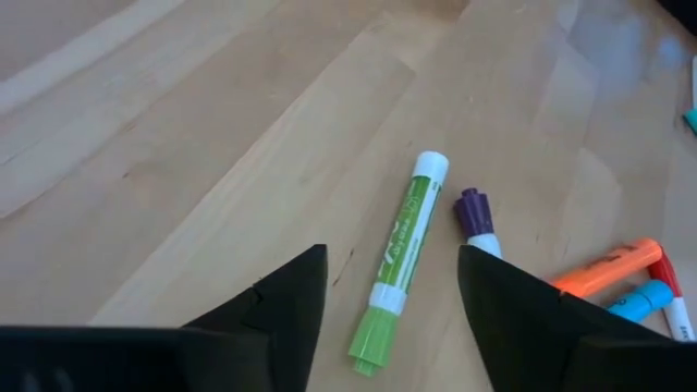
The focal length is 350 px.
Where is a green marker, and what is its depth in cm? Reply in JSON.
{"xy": [400, 261], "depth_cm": 17.3}
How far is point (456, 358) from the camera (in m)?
0.183
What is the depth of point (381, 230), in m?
0.191
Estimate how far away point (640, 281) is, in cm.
25.6
